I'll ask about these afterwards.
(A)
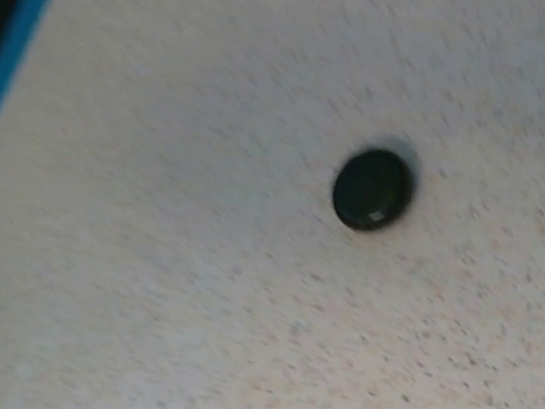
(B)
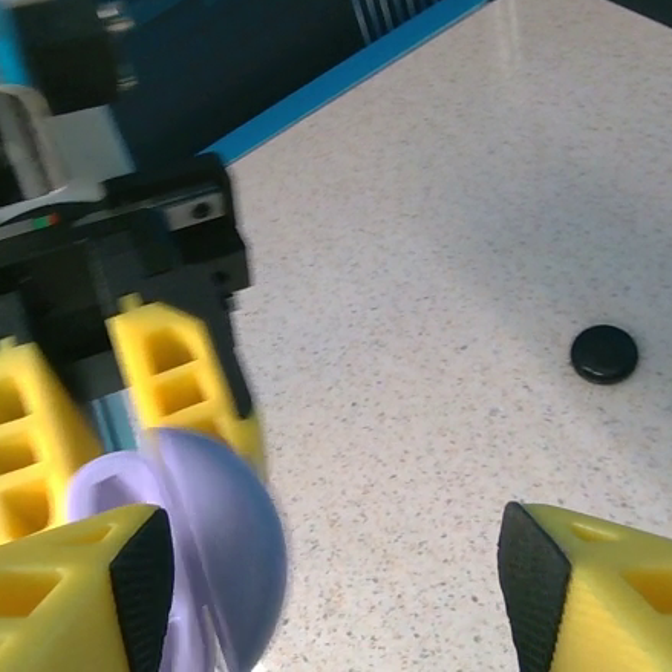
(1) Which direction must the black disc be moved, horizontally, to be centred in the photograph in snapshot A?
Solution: left
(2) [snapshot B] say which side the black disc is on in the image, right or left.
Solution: right
